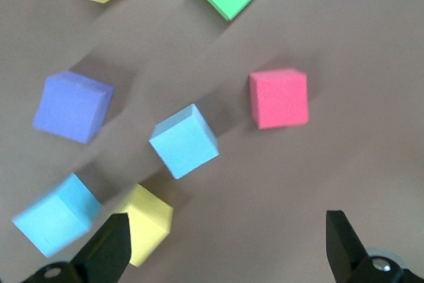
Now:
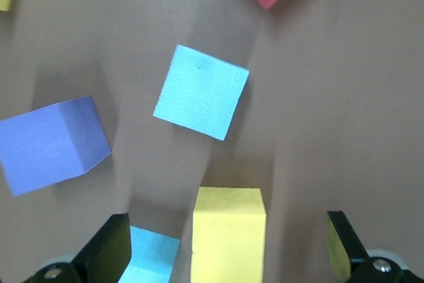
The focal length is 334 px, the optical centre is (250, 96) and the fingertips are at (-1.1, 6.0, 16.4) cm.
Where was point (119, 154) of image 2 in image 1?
[105, 133]
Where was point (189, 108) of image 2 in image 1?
[172, 151]
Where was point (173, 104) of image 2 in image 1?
[164, 142]
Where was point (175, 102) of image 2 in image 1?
[166, 142]
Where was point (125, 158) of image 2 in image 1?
[106, 137]
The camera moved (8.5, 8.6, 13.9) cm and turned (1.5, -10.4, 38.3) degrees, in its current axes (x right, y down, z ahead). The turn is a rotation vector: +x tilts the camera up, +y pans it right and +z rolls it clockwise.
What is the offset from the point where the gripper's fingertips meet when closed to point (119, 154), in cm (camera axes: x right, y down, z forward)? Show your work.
In image 1: (105, 133)
Lens distortion: small
Corrected for the turn = (105, 133) rotated by (-1.5, 10.4, -38.3) degrees = (221, 199)
Parallax in x = 221 − 119 = 102 px
Pixels from centre = 221 − 250 = -29 px
Depth = (focal length × move right − pixels from centre × move ahead) / parallax = (334 × 8.5 − (-29) × 13.9) / 102 = (2839 − (-403.1)) / 102 = 3242.1 / 102 = 31.8 cm
Right of the camera = (x − centre x) × depth / focal length = (119 − 250) × 31.8 / 334 = -12.5 cm
Down from the camera = (y − centre y) × depth / focal length = (154 − 96) × 31.8 / 334 = 5.5 cm
Offset = (right, down, depth) − fingertips = (-12.5, 5.5, 31.8) − (-1.1, 6.0, 16.4) = (-11.4, -0.5, 15.4) cm
If I closed now, would that point be between the fingertips? no
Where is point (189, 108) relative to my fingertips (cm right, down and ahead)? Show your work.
In image 1: (172, 151)
Lens distortion: small
Corrected for the turn = (172, 151) rotated by (-1.5, 10.4, -38.3) degrees = (282, 175)
Parallax in x = 282 − 189 = 93 px
Pixels from centre = 282 − 250 = 32 px
Depth = (focal length × move right − pixels from centre × move ahead) / parallax = (334 × 8.5 − 32 × 13.9) / 93 = (2839 − 444.8) / 93 = 2394.2 / 93 = 25.7 cm
Right of the camera = (x − centre x) × depth / focal length = (189 − 250) × 25.7 / 334 = -4.7 cm
Down from the camera = (y − centre y) × depth / focal length = (108 − 96) × 25.7 / 334 = 0.9 cm
Offset = (right, down, depth) − fingertips = (-4.7, 0.9, 25.7) − (-1.1, 6.0, 16.4) = (-3.6, -5.1, 9.3) cm
If I closed now, would that point be between the fingertips? no
